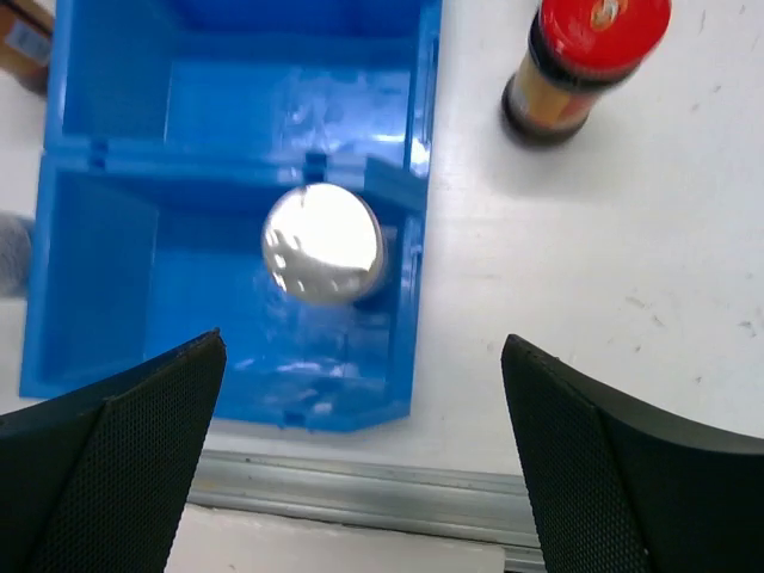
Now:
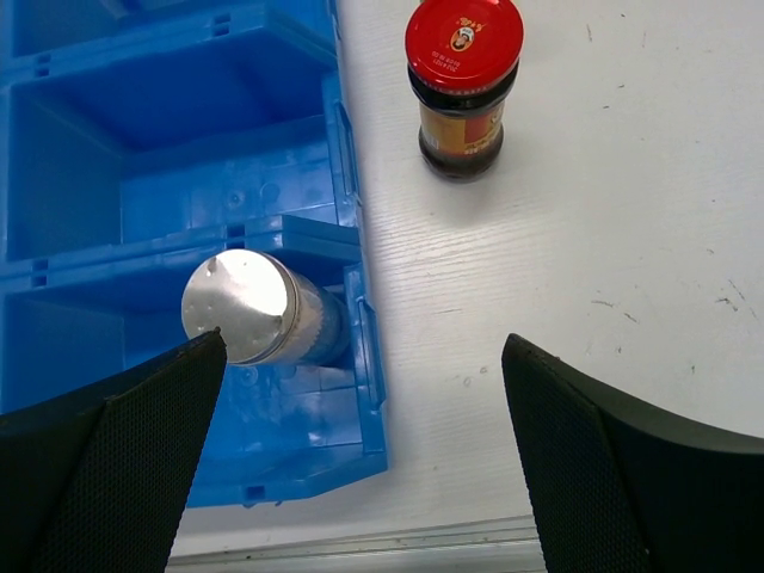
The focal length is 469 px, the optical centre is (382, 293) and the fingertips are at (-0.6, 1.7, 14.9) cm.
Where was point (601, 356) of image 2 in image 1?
[620, 350]
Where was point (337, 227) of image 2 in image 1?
[411, 175]
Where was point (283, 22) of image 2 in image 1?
out of view
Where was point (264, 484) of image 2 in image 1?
[304, 413]
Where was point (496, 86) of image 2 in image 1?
[618, 75]
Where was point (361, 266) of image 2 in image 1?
[423, 217]
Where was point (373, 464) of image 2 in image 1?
[397, 409]
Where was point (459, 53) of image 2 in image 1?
[594, 25]
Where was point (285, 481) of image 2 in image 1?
[323, 414]
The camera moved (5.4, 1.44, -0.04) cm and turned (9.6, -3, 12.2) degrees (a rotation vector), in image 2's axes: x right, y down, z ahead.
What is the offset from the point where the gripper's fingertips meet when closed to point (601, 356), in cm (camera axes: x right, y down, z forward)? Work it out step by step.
Match in image 1: (620, 350)
Lens distortion: small
With the camera's turn undone = (620, 350) rotated by (-9.6, 3, -12.2) degrees = (674, 376)
Disparity in x = 674 − 601 = 73 px
Pixels from centre = 674 − 382 = 292 px
Depth = (focal length × move right − pixels from centre × move ahead) / disparity = (469 × 5.4 − 292 × (-0.04)) / 73 = (2532.6 − (-11.68)) / 73 = 2544.28 / 73 = 34.9 cm
Right of the camera ≈ 16.4 cm
Down from the camera ≈ 4.7 cm
From the fingertips = (right, down, depth) − fingertips = (16.4, 4.7, 34.9) − (-0.6, 1.7, 14.9) = (17.0, 3.0, 20.0) cm
Between the fingers? no
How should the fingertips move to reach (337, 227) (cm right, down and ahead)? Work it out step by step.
Match in image 1: (411, 175)
Lens distortion: small
With the camera's turn undone = (411, 175) rotated by (-9.6, 3, -12.2) degrees = (418, 249)
Disparity in x = 418 − 337 = 81 px
Pixels from centre = 418 − 382 = 36 px
Depth = (focal length × move right − pixels from centre × move ahead) / disparity = (469 × 5.4 − 36 × (-0.04)) / 81 = (2532.6 − (-1.44)) / 81 = 2534.04 / 81 = 31.3 cm
Right of the camera = (x − centre x) × depth / focal length = (337 − 382) × 31.3 / 469 = -3.0 cm
Down from the camera = (y − centre y) × depth / focal length = (227 − 293) × 31.3 / 469 = -4.4 cm
From the fingertips = (right, down, depth) − fingertips = (-3.0, -4.4, 31.3) − (-0.6, 1.7, 14.9) = (-2.4, -6.1, 16.4) cm
Between the fingers? no
